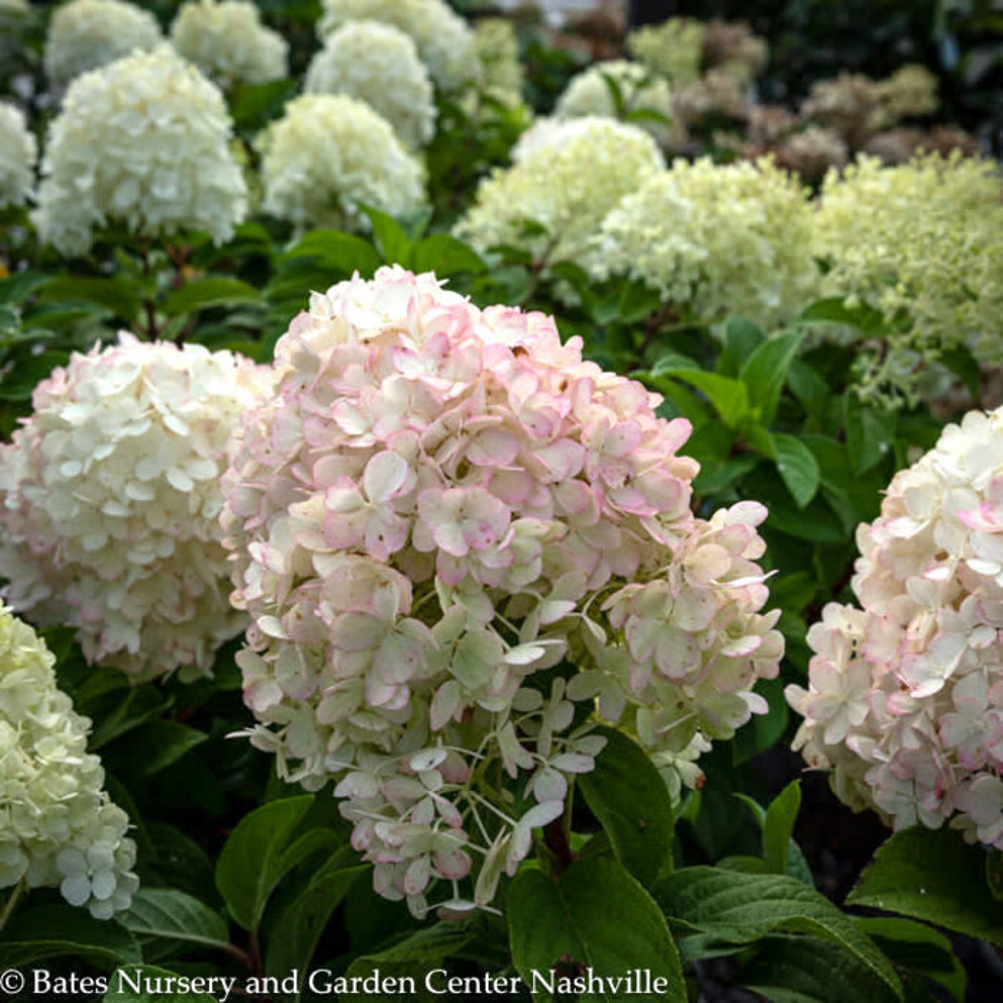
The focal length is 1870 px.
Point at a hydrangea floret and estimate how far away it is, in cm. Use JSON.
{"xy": [476, 576], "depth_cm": 57.2}
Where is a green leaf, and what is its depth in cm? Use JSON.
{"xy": [764, 913], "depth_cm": 63.5}
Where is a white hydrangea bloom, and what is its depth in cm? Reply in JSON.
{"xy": [715, 240], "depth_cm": 100.6}
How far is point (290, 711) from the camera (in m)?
0.605
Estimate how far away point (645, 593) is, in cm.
58.9
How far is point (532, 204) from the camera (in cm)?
112.4
